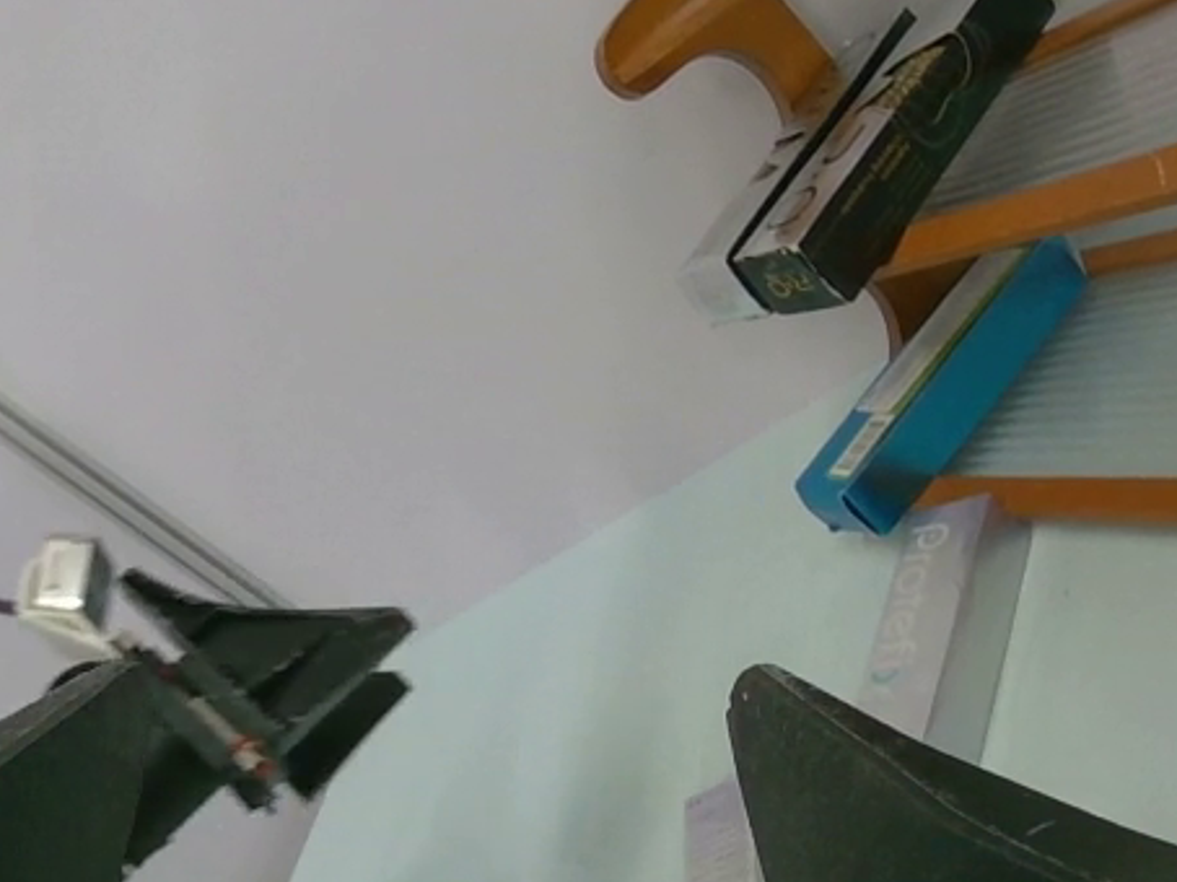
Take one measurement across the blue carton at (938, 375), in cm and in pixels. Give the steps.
True size ≈ 5.9 cm
Edges: (905, 348), (987, 417)
Apparent size = √((987 - 905)² + (417 - 348)²) = 107 px
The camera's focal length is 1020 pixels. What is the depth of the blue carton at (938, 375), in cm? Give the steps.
Depth = focal length · true size / apparent size = 1020 · 5.9 / 107 = 56.2 cm
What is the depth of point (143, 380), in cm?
94.1
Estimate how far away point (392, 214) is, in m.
0.754
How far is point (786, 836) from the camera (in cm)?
12.6
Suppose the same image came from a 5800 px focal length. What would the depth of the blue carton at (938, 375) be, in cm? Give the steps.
Depth = focal length · true size / apparent size = 5800 · 5.9 / 107 = 319.8 cm
